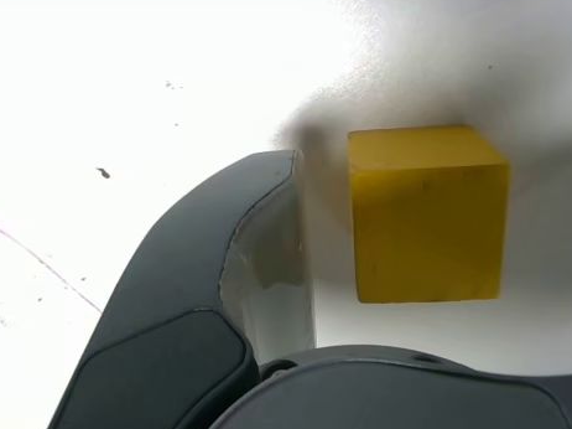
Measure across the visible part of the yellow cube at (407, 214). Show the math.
Physical size ≈ 3.8 cm
Edge pixels: (351, 216), (506, 212)
Size in pixels = √((506 − 351)² + (216 − 212)²) = 155 px
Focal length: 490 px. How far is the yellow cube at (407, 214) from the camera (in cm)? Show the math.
Depth = focal length × physical size ÷ size in pixels = 490 × 3.8 ÷ 155 = 12.0 cm
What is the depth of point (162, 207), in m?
0.173
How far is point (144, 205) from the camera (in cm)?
17.3
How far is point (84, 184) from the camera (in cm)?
17.1
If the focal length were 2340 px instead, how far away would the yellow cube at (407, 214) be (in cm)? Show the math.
Depth = focal length × physical size ÷ size in pixels = 2340 × 3.8 ÷ 155 = 57.4 cm
